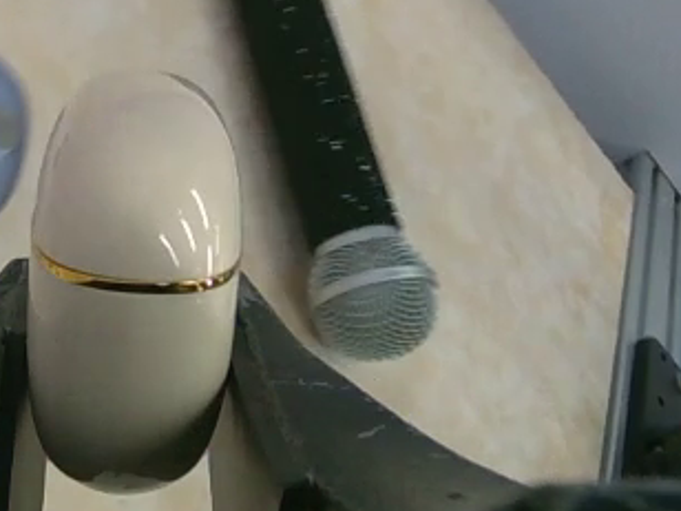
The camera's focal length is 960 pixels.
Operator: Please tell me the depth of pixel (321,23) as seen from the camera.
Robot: 43.5cm, roughly.
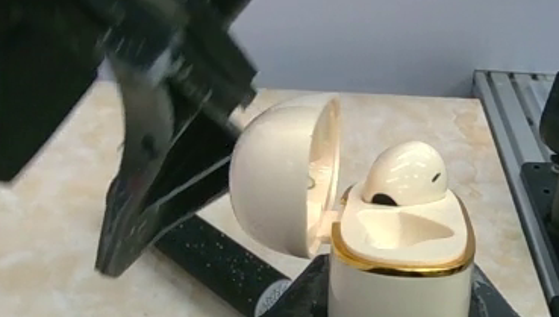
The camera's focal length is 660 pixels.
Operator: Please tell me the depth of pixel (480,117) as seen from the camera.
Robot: 71.4cm, roughly.
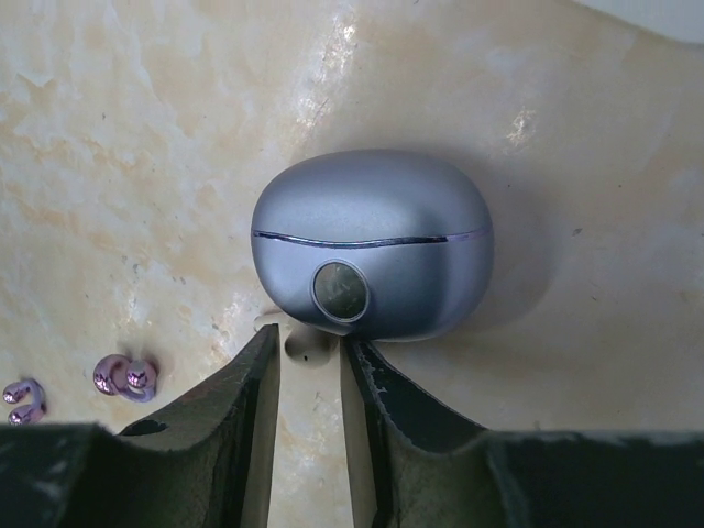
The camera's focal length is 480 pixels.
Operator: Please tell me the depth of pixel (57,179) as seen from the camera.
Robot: 20.5cm, roughly.
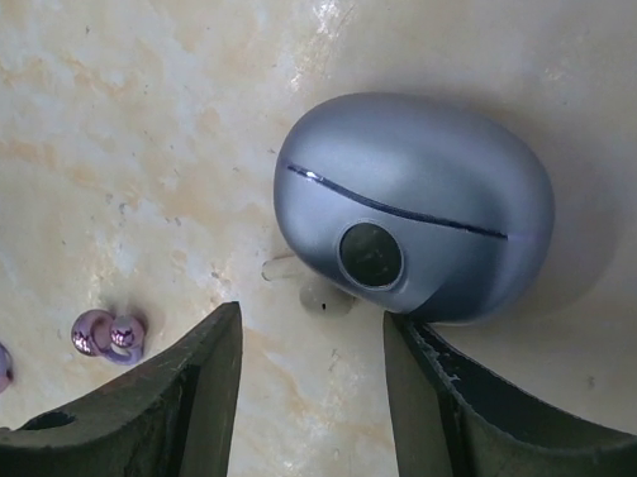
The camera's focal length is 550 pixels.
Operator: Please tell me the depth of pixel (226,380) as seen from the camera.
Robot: 12.0cm, roughly.
